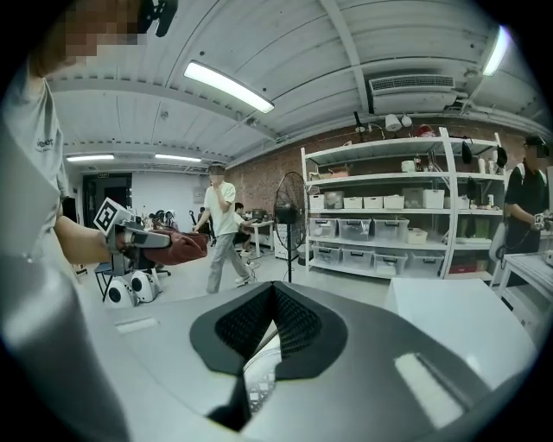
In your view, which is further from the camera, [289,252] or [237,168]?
[237,168]

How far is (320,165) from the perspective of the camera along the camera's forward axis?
231.1 cm

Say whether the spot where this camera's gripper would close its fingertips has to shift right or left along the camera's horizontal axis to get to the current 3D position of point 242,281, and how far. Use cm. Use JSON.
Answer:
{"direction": "left", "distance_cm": 49.4}

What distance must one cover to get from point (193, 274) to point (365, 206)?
289.8 cm

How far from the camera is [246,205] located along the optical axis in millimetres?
3826

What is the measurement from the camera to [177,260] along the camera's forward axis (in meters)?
0.220

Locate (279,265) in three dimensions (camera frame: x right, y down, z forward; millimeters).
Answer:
(66, 890, 2386)

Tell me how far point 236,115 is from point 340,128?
6.302 feet

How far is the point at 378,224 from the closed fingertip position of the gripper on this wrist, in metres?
1.773

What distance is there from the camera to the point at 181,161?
11.288 feet

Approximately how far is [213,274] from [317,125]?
304.5cm

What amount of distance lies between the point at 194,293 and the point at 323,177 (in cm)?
247.8

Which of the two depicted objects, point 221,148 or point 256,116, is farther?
point 221,148

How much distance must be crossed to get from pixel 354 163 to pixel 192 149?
398.4 centimetres

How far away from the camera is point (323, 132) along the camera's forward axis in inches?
87.86

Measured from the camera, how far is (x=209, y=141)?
279.2 cm

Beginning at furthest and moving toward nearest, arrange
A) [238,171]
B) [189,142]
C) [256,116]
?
1. [238,171]
2. [189,142]
3. [256,116]

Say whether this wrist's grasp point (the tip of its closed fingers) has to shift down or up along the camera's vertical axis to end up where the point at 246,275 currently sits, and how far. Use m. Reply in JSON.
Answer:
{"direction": "down", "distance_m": 0.796}

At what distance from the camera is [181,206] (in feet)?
14.108

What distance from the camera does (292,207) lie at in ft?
4.126

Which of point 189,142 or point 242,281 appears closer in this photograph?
point 242,281

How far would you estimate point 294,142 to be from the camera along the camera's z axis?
2.653 m

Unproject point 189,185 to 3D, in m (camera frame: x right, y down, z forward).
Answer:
(-3.367, -1.299, 4.484)

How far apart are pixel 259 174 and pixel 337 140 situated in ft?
6.763

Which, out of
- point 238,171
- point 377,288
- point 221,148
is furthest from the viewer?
point 238,171

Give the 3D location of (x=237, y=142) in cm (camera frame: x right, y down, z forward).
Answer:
(-102.3, -201.7, 308.7)

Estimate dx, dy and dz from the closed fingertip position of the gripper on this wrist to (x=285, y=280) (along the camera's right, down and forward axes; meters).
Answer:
(0.150, 0.886, 1.737)
